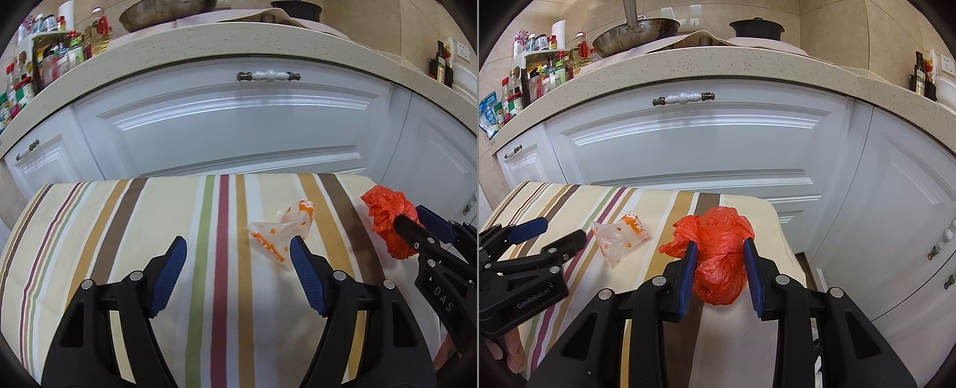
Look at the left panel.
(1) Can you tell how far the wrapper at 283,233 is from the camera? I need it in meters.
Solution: Its depth is about 0.146 m.
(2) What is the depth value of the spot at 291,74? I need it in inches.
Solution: I'd say 10.7 in.
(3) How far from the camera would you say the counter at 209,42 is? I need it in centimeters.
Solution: I'd estimate 21.6 cm.
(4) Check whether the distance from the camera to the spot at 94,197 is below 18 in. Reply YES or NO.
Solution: YES.
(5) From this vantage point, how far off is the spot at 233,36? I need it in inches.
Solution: Roughly 8.5 in from the viewpoint.
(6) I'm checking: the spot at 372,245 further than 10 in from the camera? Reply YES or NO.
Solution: NO.
